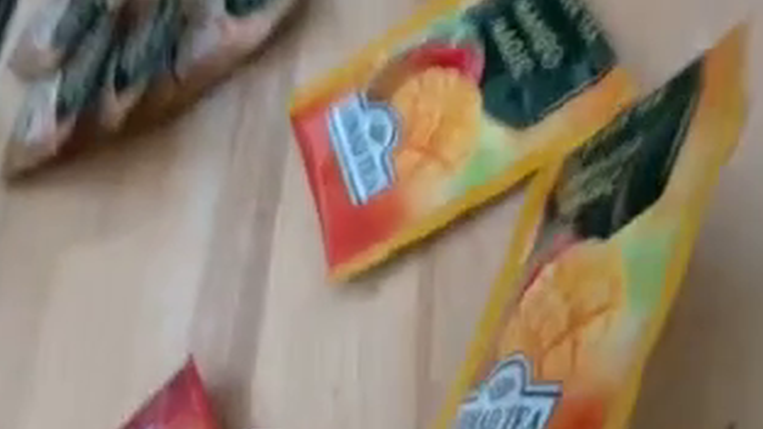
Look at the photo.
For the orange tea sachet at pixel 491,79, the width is 73 mm.
